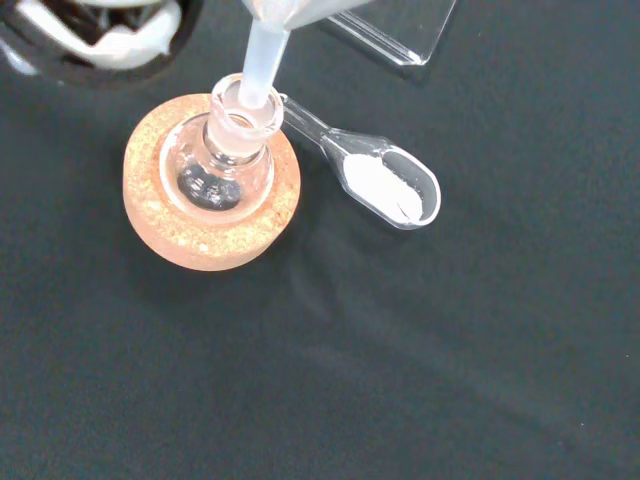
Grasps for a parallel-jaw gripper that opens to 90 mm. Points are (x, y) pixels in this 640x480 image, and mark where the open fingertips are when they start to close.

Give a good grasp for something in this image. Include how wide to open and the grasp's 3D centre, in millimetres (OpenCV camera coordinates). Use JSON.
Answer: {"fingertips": [[204, 54], [299, 101]], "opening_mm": 34, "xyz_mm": [-23, -53, 200]}

